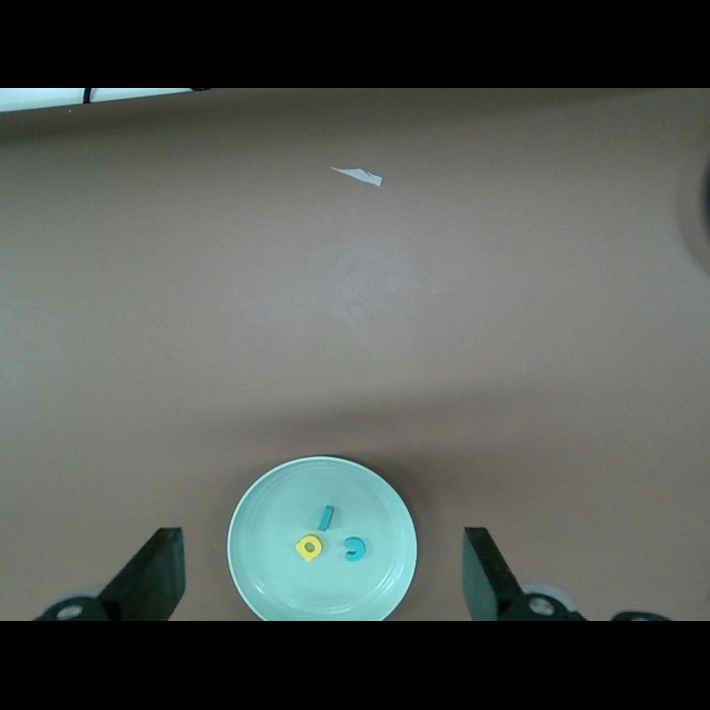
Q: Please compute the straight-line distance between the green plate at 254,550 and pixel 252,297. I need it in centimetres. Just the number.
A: 27.3
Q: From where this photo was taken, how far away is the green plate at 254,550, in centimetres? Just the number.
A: 50.8
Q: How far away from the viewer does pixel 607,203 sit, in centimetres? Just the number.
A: 49.7
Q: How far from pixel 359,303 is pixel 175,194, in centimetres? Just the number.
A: 22.9
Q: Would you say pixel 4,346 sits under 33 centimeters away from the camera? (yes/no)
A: no
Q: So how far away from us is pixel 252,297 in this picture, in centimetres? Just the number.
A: 50.8
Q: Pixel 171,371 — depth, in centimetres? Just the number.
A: 51.3
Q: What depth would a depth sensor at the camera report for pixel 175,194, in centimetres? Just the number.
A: 50.6
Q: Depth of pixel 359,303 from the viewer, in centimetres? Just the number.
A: 50.6
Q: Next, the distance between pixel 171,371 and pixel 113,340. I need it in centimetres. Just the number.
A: 7.2
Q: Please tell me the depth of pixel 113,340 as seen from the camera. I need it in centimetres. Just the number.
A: 51.3
